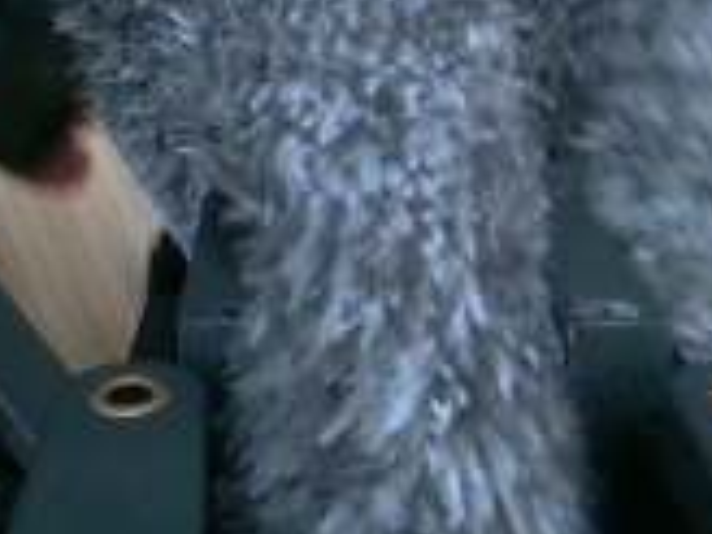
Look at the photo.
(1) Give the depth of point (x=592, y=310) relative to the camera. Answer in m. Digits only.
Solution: 0.078
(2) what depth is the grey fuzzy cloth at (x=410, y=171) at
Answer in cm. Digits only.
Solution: 7.7
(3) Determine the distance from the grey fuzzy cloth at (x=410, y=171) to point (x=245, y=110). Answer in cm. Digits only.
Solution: 1.6
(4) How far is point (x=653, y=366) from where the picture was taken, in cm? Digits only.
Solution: 7.8
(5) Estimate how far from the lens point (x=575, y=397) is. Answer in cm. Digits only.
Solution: 7.8
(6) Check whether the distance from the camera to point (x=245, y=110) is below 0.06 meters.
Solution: No.
